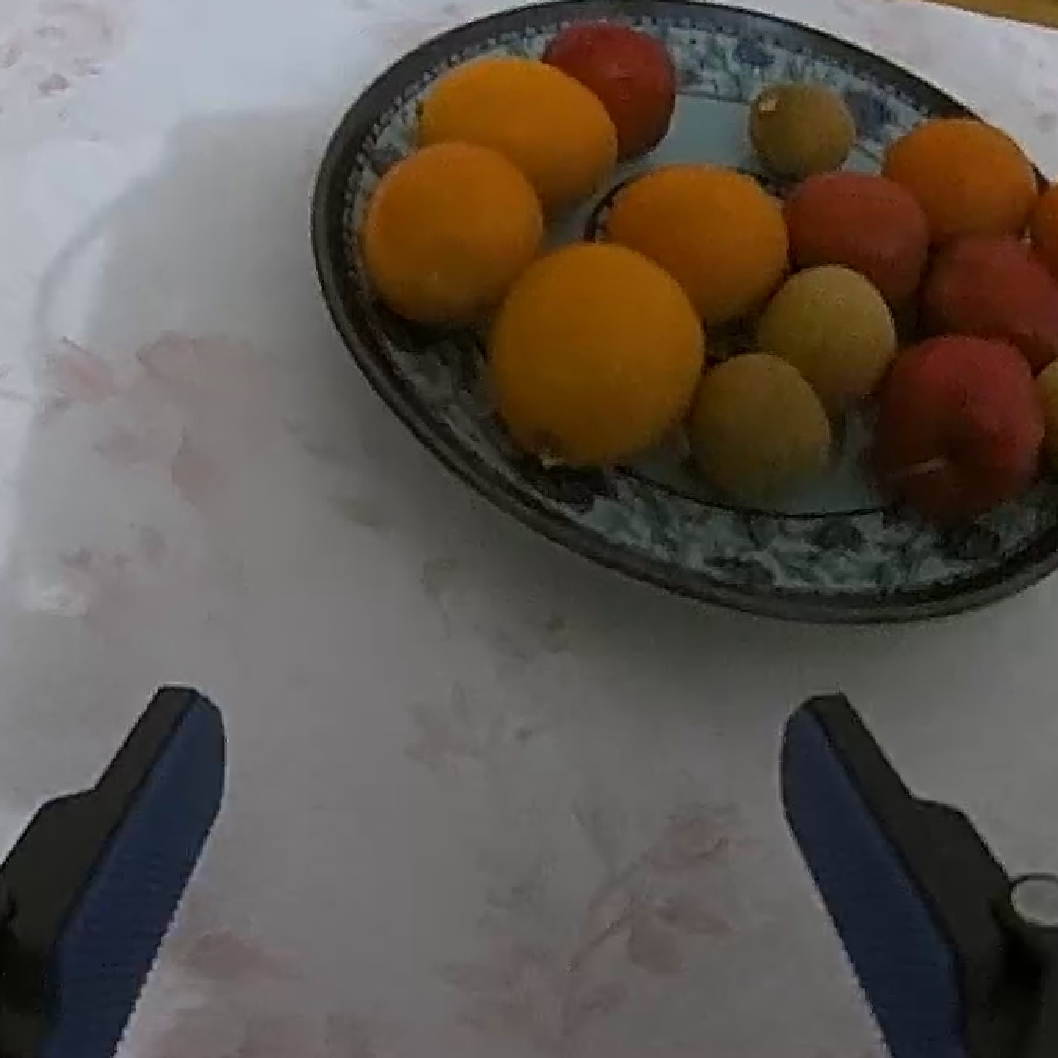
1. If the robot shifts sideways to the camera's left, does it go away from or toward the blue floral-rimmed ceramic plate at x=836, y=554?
away from
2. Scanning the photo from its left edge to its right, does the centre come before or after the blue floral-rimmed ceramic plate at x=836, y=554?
before
